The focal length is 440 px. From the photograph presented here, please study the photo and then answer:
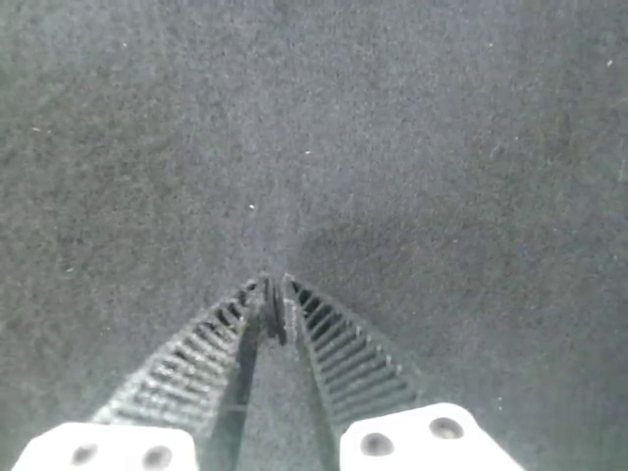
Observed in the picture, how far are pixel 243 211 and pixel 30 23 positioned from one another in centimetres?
8.9

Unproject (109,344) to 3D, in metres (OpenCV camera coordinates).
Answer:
(-0.065, 0.038, 0.147)

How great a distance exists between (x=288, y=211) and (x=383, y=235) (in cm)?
3.2

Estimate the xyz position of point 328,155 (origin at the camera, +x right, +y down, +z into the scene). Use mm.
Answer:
(6, -24, 143)

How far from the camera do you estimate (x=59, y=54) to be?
0.141 m

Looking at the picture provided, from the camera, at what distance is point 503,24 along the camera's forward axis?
0.139m

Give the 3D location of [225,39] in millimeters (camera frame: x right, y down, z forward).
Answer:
(-26, -59, 140)

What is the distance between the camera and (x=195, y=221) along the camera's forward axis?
14.5 centimetres

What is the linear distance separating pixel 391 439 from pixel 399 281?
75 mm

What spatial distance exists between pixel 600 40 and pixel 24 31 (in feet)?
0.595

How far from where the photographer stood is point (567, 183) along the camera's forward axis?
143mm

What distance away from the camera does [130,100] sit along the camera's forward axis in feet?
0.466

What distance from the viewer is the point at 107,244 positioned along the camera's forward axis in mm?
145

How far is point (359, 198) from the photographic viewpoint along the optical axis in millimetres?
144

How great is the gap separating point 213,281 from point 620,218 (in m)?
0.134

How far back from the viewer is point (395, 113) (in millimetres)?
142

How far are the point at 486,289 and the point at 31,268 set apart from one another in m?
0.149

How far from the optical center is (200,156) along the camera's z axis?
143 millimetres
